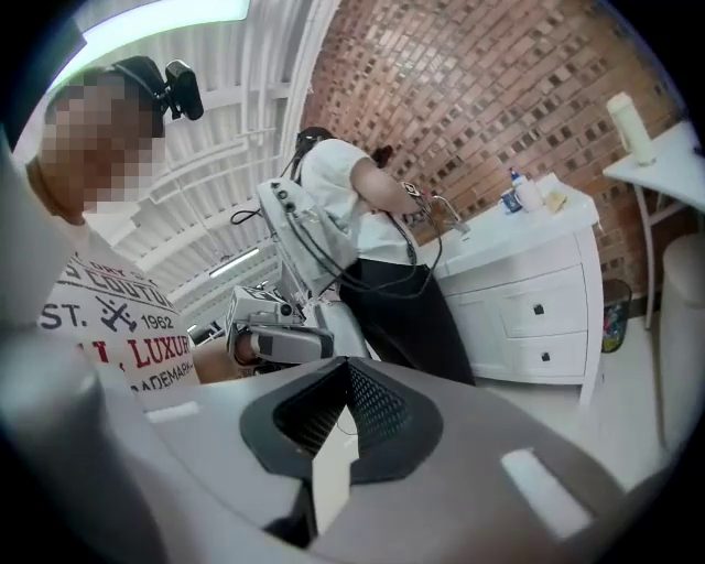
I want the one farther from the camera, the spot at pixel (387, 259) or the spot at pixel (289, 327).
A) the spot at pixel (289, 327)
B) the spot at pixel (387, 259)
Answer: B
Tell me by how much the spot at pixel (405, 248) is farther from the camera than the spot at pixel (449, 409).
A) 8 inches
B) 2 inches
C) 4 inches
D) 17 inches
Answer: D
Checking: how far is the spot at pixel (427, 291) from my camera right now?
A) 20 inches
B) 12 inches
C) 7 inches
D) 4 inches
Answer: A
Which one is more in the foreground, the spot at pixel (328, 273) or the spot at pixel (259, 382)?
A) the spot at pixel (328, 273)
B) the spot at pixel (259, 382)
Answer: B
Not the pixel distance, the real one: how far is the spot at pixel (289, 327) from the spot at pixel (328, 273)?
A) 19 inches
B) 3 inches
C) 5 inches
D) 10 inches
Answer: D
